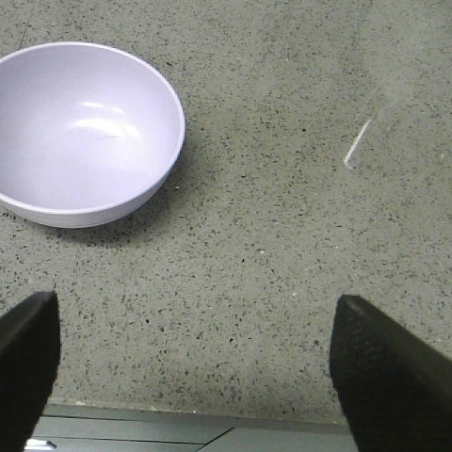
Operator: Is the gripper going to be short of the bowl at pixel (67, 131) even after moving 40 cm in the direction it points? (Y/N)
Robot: N.
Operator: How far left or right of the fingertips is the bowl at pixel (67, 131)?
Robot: 9.0 cm left.
